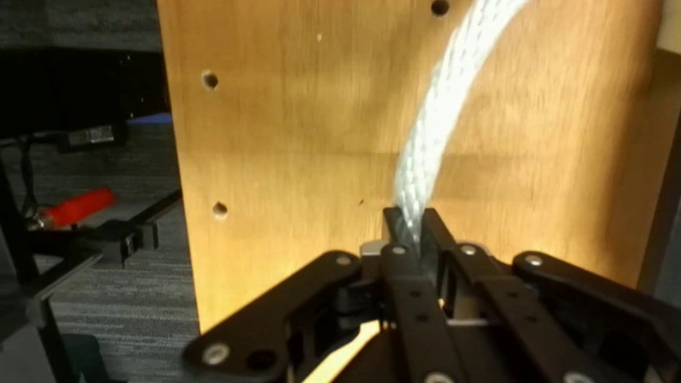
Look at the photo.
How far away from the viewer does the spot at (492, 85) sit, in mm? approximately 222 mm
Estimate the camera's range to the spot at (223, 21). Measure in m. approximately 0.22 m
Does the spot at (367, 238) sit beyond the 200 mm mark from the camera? yes
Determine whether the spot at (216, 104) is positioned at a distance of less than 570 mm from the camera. yes
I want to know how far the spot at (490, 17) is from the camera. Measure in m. approximately 0.14 m
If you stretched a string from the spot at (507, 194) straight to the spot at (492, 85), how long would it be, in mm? approximately 68 mm
